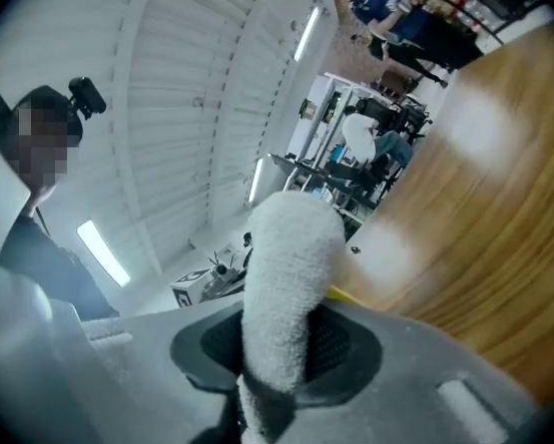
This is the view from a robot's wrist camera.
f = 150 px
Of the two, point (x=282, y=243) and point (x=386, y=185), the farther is point (x=386, y=185).
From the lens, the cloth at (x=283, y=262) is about 0.08m away.
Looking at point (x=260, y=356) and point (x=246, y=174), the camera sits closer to point (x=260, y=356).
